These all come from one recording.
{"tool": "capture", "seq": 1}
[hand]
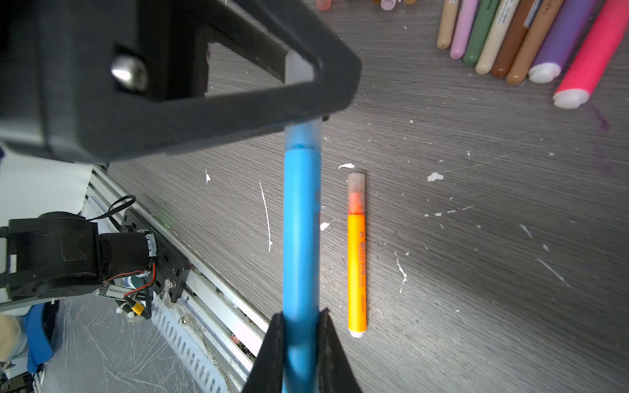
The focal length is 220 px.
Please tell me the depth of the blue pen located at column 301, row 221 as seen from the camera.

Approximately 8.0 centimeters.

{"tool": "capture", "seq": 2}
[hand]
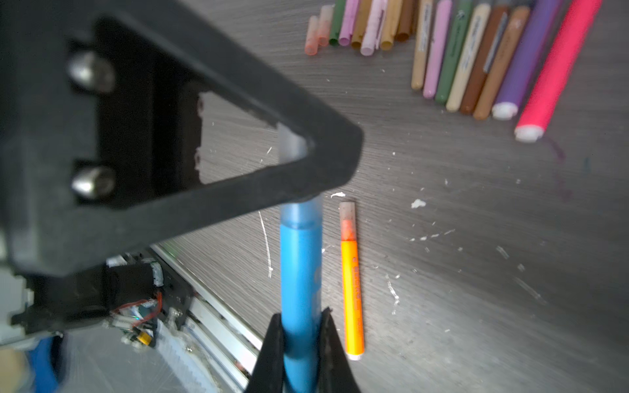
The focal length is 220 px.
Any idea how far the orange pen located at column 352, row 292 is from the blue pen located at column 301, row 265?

Around 15.1 centimeters, point to point.

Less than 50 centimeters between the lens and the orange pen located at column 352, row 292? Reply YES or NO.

YES

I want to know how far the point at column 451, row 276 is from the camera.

It's about 17.7 centimeters away.

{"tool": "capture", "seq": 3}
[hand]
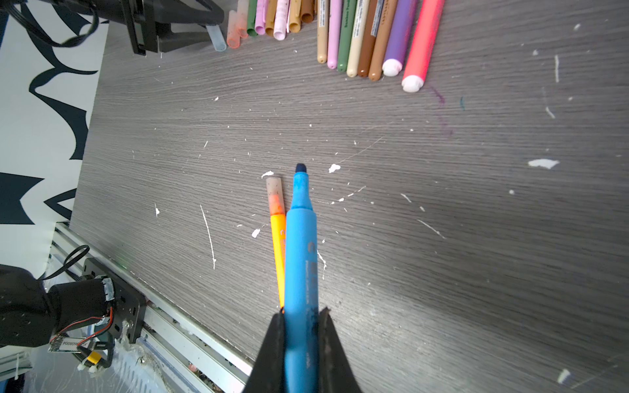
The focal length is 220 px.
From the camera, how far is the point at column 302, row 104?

About 22.6 centimeters.

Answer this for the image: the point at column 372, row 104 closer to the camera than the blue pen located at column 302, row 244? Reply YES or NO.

NO

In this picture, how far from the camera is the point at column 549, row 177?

Around 13.4 centimeters.

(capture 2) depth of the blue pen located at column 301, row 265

Depth: 7.2 centimeters.

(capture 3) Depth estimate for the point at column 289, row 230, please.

Looks like 10.0 centimeters.

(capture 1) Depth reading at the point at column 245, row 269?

It's about 26.9 centimeters away.

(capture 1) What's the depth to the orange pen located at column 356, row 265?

It's about 19.1 centimeters away.

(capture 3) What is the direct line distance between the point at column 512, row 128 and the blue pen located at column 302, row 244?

Close to 16.1 centimeters.

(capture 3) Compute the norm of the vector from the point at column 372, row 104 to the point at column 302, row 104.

Estimated: 7.1 centimeters.

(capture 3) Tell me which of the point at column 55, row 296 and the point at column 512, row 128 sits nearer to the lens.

It looks like the point at column 512, row 128 is nearer.

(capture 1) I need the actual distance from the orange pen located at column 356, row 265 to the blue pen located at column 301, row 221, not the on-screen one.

Straight line: 13.0 centimeters.

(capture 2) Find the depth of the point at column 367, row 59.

23.5 centimeters or so.

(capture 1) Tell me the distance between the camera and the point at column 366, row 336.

About 19.5 centimeters from the camera.

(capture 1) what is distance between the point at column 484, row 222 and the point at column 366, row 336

About 12.9 centimeters, straight-line.

